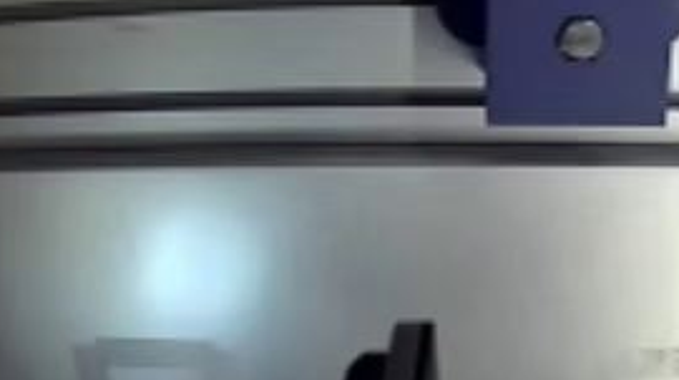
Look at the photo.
Input: Who is nearer to the camera, the spot at (142, 177) or the small blue block at pixel (564, 21)?
Output: The small blue block at pixel (564, 21).
Input: Compute the depth of the spot at (230, 91) in camera coordinates. Report lengths in metres. Roughly is fine.
Output: 0.48 metres.
Input: So which is further, the spot at (526, 69) or the spot at (61, 288)?
Output: The spot at (61, 288).
Input: how far away is the small blue block at pixel (564, 21) from the smooth bare strip at pixel (446, 275)
Report lengths in metres. Roughly is fine.
Output: 0.17 metres.
Input: Which has the lower depth value, the spot at (614, 6) or the smooth bare strip at pixel (446, 275)?
Output: The spot at (614, 6).
Input: Tell me the distance from the viewpoint to the spot at (393, 222). Report lengths in metres. Roughly is fine.
Output: 0.48 metres.
Input: How far into the scene is the spot at (587, 215), counting from the camera? Report lengths in metres. Roughly is fine.
Output: 0.47 metres.
Input: What distance separates the spot at (393, 222) from the spot at (526, 69)? Report lengths in metres. Roughly is fine.
Output: 0.13 metres.
